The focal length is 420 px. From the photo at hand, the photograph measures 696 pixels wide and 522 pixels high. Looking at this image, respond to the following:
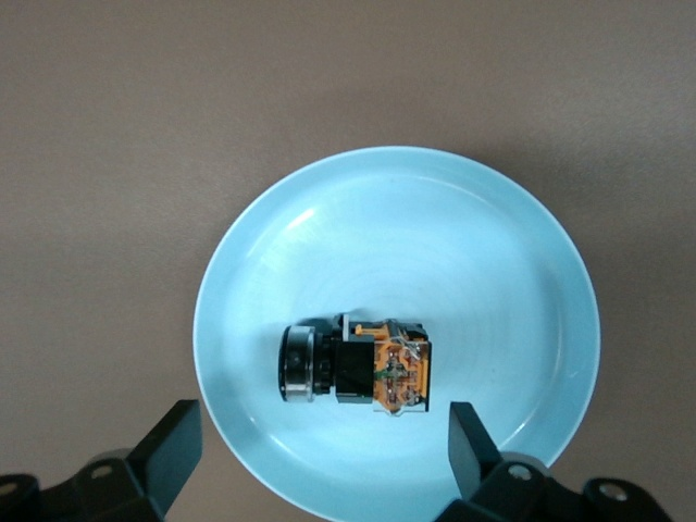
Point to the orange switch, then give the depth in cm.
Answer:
[359, 367], 18.0 cm

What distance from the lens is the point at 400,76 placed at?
0.19 m

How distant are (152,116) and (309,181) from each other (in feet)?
0.28

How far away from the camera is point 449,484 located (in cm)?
21.5

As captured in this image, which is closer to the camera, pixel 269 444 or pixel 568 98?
pixel 568 98

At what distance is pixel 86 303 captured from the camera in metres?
0.22

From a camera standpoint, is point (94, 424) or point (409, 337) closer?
point (409, 337)

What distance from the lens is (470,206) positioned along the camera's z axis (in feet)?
0.62

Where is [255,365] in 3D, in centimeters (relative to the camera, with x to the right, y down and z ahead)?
(-4.8, 5.0, 20.9)

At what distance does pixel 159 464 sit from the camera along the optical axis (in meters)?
0.12

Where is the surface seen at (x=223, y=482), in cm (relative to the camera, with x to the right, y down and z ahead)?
(-7.1, 12.0, 23.2)

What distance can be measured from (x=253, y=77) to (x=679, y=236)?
0.21 m

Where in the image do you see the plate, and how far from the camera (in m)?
(435, 240), 0.195 m

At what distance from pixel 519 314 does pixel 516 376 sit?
31mm

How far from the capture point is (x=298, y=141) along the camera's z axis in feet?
0.65

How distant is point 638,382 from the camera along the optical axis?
211 mm

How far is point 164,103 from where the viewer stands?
19.9 cm

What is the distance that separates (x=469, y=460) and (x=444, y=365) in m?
0.08

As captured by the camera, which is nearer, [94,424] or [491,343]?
[491,343]
